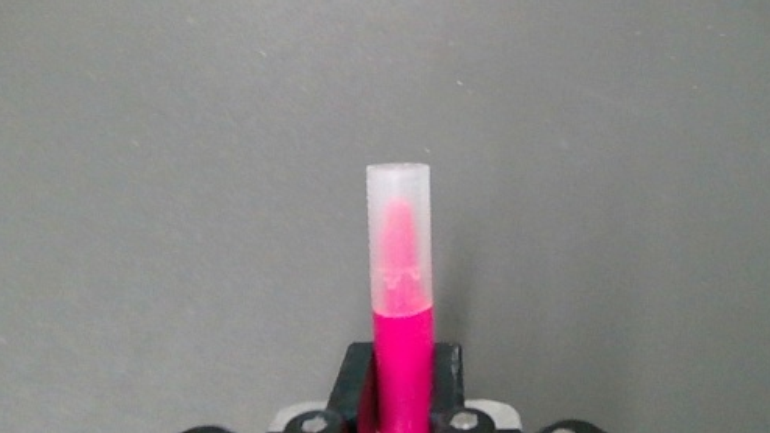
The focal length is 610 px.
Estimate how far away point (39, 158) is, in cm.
29.0
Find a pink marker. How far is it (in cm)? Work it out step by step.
Pixel: (396, 186)
Edge pixels: (376, 355), (433, 353)
Size in pixels = √((433 - 376)² + (355 - 353)²) = 57 px
True size ≈ 1.4 cm
Depth = focal length × true size / size in pixels = 610 × 1.4 / 57 = 15.0 cm
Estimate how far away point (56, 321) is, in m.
0.264
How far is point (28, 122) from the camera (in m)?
0.295
